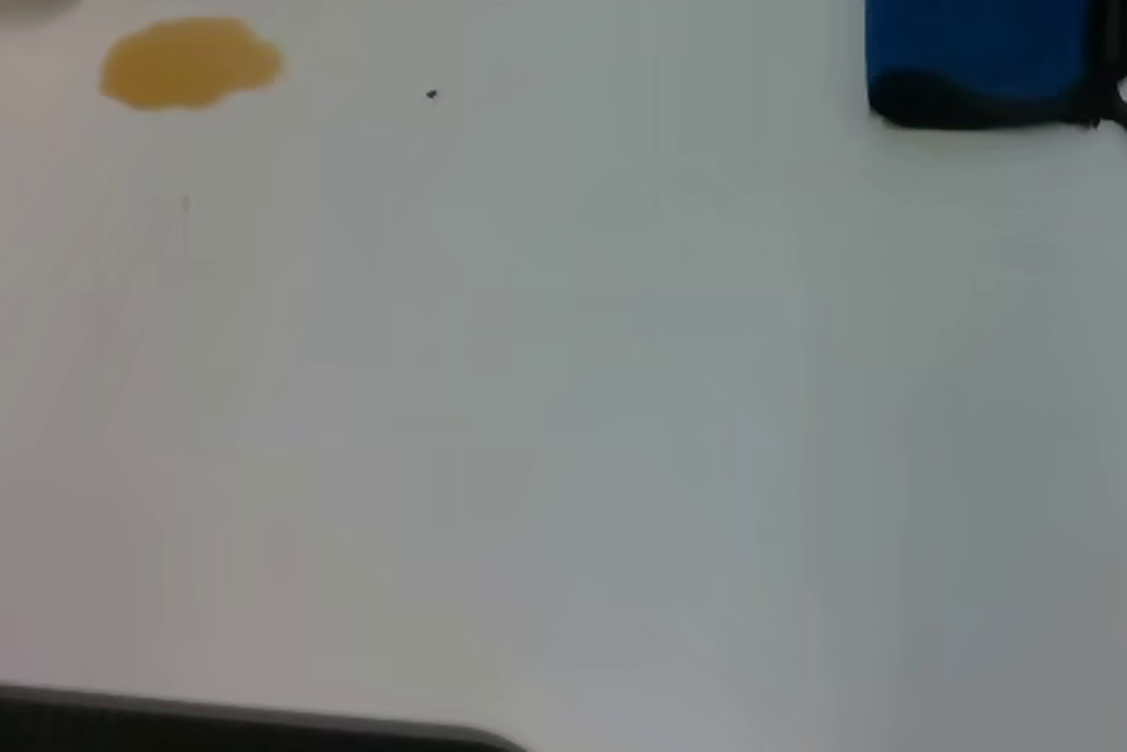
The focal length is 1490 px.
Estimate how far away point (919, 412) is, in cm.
51.9
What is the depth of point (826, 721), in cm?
46.3
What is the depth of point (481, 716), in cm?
46.3
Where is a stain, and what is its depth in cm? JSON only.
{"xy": [182, 62], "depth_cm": 59.6}
